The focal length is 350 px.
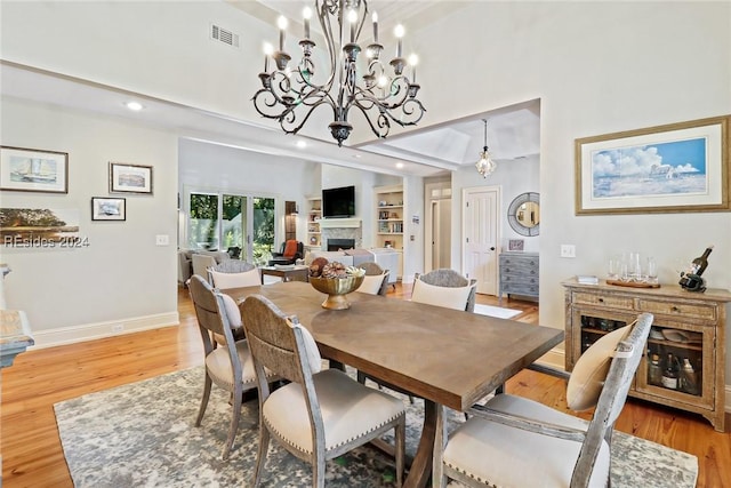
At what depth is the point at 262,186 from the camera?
32.8 ft

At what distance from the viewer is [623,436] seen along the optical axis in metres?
2.07

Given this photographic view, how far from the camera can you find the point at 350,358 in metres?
1.34

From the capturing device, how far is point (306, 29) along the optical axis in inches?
81.3

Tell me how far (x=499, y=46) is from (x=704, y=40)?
147cm

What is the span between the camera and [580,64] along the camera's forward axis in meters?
2.84

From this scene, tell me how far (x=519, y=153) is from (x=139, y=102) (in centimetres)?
558

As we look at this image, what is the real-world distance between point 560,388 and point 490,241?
418 centimetres

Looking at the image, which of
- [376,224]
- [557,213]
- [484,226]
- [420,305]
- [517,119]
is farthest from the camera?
[376,224]

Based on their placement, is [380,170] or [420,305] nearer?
[420,305]

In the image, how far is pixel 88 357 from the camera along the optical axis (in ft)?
11.0

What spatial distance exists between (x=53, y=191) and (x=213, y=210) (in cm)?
549

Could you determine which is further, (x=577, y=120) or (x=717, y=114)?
(x=577, y=120)

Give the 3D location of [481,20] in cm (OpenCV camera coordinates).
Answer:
(113, -219, 337)

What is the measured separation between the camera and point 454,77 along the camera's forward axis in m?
3.62

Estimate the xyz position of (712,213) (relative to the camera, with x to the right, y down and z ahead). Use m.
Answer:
(2.37, -0.21, 2.36)

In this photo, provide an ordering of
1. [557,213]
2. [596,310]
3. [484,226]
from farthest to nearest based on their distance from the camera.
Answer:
[484,226] > [557,213] > [596,310]

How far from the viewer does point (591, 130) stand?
9.25 ft

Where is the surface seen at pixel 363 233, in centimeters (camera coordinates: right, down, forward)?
(-5, -27, 910)

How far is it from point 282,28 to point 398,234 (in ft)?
22.4

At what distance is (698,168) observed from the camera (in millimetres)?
2395

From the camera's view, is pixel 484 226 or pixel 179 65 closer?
pixel 179 65

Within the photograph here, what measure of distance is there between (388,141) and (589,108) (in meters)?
2.59
